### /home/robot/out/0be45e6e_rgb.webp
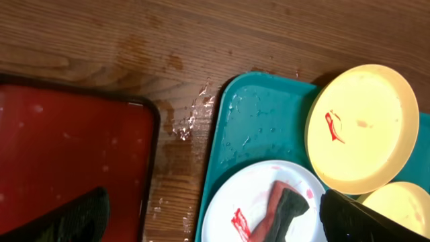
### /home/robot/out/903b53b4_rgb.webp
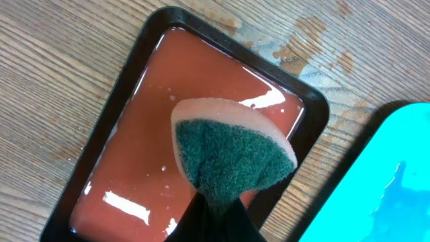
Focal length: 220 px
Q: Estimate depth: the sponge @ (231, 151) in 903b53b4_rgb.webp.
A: about 3.1 inches
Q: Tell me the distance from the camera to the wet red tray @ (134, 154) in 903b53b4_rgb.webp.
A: about 9.4 inches
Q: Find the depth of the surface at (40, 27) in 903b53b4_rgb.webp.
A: about 8.5 inches
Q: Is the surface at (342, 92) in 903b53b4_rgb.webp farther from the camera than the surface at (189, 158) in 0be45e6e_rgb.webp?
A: no
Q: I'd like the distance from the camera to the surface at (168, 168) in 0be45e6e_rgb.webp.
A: about 10.9 inches
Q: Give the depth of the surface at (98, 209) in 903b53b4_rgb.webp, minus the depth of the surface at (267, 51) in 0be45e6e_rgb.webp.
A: -2.3 inches
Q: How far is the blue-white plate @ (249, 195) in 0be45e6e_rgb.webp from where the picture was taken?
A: about 11.8 inches
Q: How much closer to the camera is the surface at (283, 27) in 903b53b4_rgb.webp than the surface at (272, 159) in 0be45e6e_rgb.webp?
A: 3.1 inches
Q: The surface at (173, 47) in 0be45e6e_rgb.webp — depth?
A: about 10.8 inches
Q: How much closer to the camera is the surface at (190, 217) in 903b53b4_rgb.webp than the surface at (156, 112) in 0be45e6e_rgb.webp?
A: 8.0 inches
